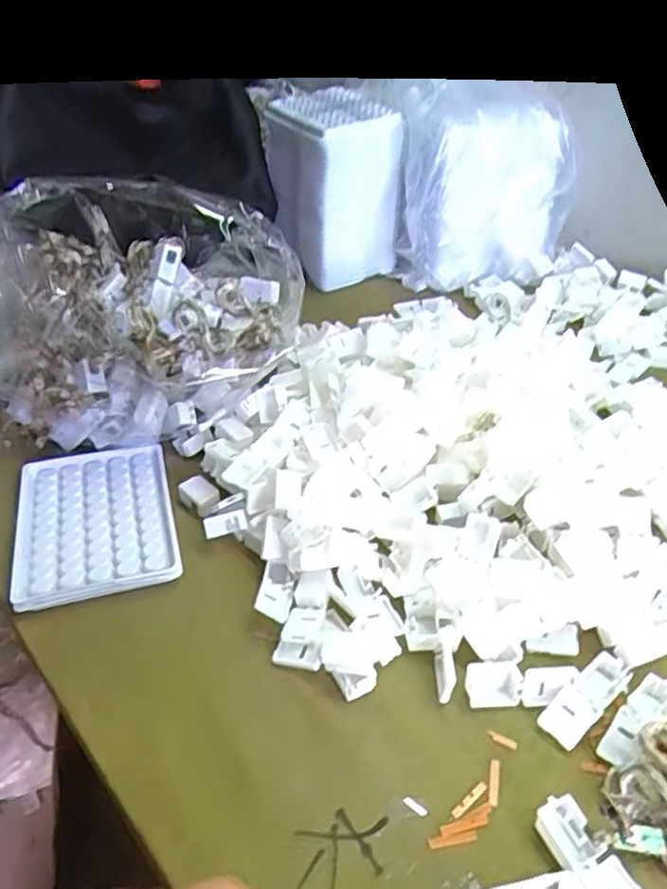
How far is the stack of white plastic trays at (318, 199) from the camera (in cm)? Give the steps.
Edge pixels: (288, 81), (332, 291)
True size ≈ 22.3 cm
Size in the image = √((332 − 288)² + (291 − 81)²) = 215 px
Focal length ≈ 680 px
Distance from the camera = focal length × true size ÷ size in the image = 680 × 22.3 ÷ 215 = 70.5 cm
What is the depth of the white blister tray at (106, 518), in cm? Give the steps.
Edge pixels: (12, 550), (175, 522)
True size ≈ 10.8 cm
Size in the image = √((175 − 12)² + (550 − 522)²) = 165 px
Distance from the camera = focal length × true size ÷ size in the image = 680 × 10.8 ÷ 165 = 44.5 cm
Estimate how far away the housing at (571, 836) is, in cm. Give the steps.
Edge pixels: (548, 797), (588, 865)
True size ≈ 3.4 cm
Size in the image = √((588 − 548)² + (865 − 797)²) = 79 px
Distance from the camera = focal length × true size ÷ size in the image = 680 × 3.4 ÷ 79 = 29.3 cm
